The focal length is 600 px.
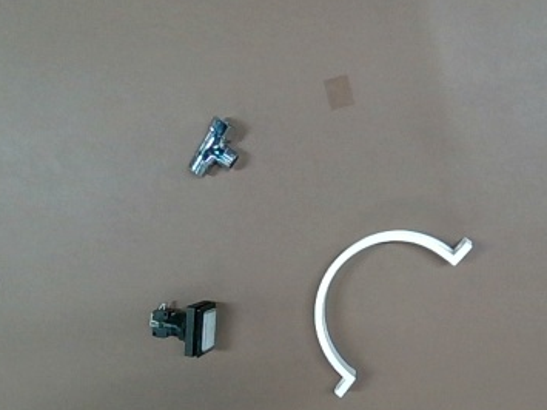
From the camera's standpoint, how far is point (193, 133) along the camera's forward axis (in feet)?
2.005

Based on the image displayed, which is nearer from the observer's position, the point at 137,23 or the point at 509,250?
the point at 509,250

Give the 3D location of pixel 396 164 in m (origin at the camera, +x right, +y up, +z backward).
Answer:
(0.120, 0.040, -0.574)

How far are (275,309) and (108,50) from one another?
0.998 ft

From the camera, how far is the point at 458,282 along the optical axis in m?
0.567

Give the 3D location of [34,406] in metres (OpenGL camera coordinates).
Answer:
(-0.250, -0.213, -0.658)

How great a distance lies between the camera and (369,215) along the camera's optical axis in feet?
1.908

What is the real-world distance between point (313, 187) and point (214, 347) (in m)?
0.193

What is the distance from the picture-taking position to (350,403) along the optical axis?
59.4 cm

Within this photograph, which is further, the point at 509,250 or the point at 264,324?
the point at 264,324

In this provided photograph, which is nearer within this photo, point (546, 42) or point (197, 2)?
point (546, 42)

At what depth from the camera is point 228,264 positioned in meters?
0.611

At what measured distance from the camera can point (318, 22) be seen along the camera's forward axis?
0.582 m

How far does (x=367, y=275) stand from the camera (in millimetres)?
585

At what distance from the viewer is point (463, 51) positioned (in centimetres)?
55.7

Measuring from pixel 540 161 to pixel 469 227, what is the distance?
0.305 feet

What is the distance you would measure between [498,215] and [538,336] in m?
0.128

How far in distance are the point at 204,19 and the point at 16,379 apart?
16.60 inches

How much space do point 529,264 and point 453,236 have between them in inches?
3.10

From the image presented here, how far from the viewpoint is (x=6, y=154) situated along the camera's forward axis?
648mm

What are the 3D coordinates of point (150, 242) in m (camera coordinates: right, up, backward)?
(-0.122, -0.039, -0.625)
